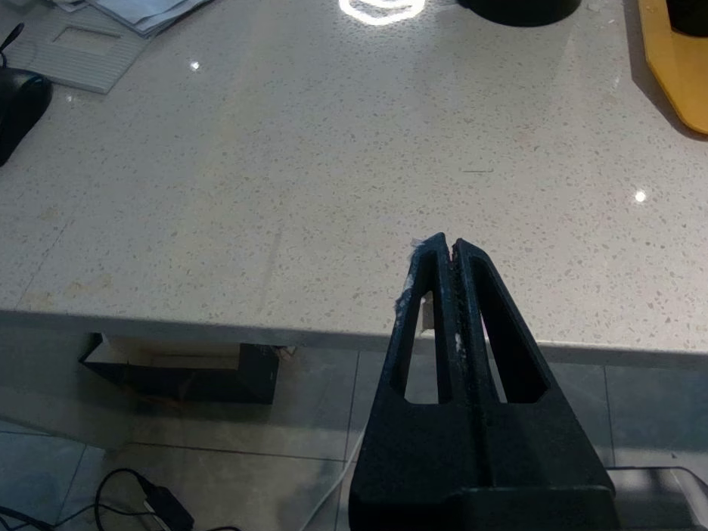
i need the depth for the spot at (x=706, y=448) 1.013 metres.
Checking: how far is the spot at (x=348, y=222) from the spot at (x=157, y=115)? 0.230 metres.
Distance of the spot at (x=493, y=140) from the lens? 0.423 metres.
Can you tell how far the spot at (x=160, y=116) is from the camera? 0.484 metres.
I need to know: is the spot at (x=623, y=392) over 2 metres from the camera? Reply YES or NO. NO.
